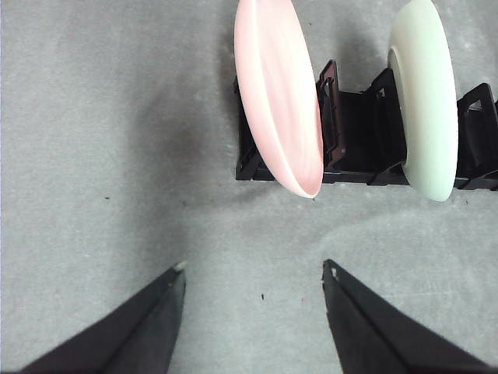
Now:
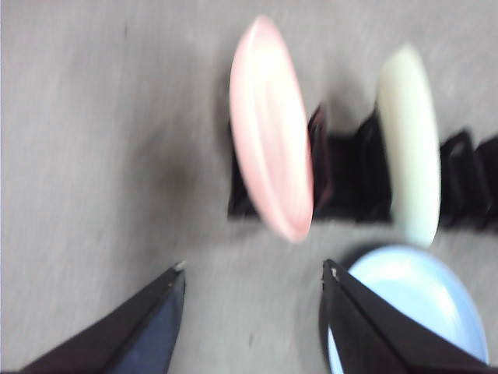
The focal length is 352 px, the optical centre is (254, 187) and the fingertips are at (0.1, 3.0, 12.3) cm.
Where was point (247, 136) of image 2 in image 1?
[254, 99]
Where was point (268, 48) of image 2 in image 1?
[273, 5]
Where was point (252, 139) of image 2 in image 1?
[260, 101]
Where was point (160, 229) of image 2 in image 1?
[168, 191]
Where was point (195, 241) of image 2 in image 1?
[204, 201]
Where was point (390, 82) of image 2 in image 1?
[405, 34]
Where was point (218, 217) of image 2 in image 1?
[226, 177]
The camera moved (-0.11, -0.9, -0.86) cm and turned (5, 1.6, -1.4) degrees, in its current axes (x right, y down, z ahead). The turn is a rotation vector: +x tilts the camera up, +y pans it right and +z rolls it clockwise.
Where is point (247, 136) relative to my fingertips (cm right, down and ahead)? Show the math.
Same point in image 1: (254, 99)
Lens distortion: small
With the camera's turn undone = (254, 99) rotated by (-5, -1.6, 1.4) degrees = (246, 131)
Shift in y = 131 - 136 = -5 px, too small to triangulate
Estimated depth ≈ 25.2 cm
Right of the camera = (x - centre x) * depth / focal length = (247 - 254) * 25.2 / 352 = -0.5 cm
Down from the camera = (y - centre y) * depth / focal length = (136 - 187) * 25.2 / 352 = -3.7 cm
Offset = (right, down, depth) - fingertips = (-0.5, -3.7, 25.2) - (0.1, 3.0, 12.3) = (-0.6, -6.7, 12.9) cm
Would closing now pinch that exact spot? no
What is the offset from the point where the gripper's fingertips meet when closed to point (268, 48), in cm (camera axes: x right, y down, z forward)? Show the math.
Same point in image 1: (273, 5)
Lens distortion: small
With the camera's turn undone = (273, 5) rotated by (-5, -1.6, 1.4) degrees = (266, 43)
Shift in y = 43 - 48 = -5 px, too small to triangulate
Estimated depth ≈ 32.8 cm
Right of the camera ≈ 1.3 cm
Down from the camera ≈ -12.8 cm
Offset = (right, down, depth) - fingertips = (1.3, -12.8, 32.8) - (0.1, 3.0, 12.3) = (1.2, -15.8, 20.5) cm
Would closing now pinch that exact spot? no
